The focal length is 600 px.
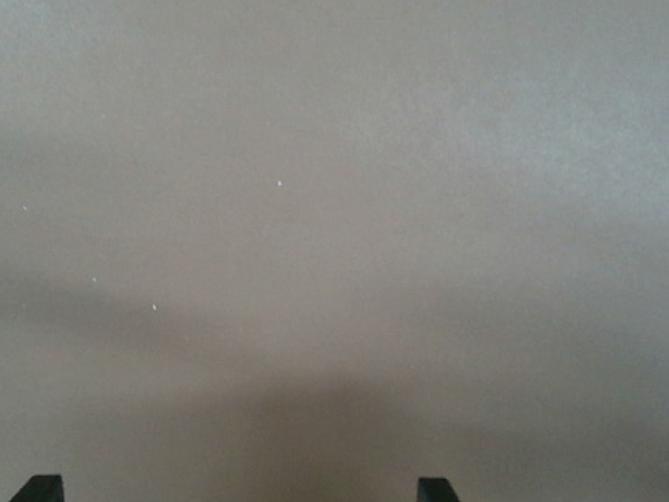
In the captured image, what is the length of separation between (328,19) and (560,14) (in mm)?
117

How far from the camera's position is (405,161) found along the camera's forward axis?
1.056 feet

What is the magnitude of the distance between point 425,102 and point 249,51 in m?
0.094

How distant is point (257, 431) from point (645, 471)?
235 millimetres

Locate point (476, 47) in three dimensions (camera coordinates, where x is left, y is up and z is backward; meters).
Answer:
(-0.071, 0.103, -0.317)

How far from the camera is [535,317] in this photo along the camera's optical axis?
0.345 meters

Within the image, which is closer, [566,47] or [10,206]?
[10,206]

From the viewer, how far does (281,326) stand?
0.329m

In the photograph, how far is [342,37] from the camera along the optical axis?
0.308 meters

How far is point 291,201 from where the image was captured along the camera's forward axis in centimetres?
31.8

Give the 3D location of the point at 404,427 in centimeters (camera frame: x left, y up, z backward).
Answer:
(-4.0, -10.2, -34.7)

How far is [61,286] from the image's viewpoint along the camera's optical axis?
311mm

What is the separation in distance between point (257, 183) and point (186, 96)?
0.186 feet

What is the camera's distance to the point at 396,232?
0.327 m

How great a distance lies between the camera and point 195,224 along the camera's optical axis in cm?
31.4

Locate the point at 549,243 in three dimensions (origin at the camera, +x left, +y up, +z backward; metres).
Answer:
(-0.116, 0.004, -0.338)

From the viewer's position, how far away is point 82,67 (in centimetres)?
29.5

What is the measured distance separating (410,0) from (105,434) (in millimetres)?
285

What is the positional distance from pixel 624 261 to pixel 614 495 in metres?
0.144

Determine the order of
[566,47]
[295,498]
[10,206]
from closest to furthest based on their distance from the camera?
1. [10,206]
2. [566,47]
3. [295,498]

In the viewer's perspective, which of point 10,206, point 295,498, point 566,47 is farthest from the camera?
point 295,498
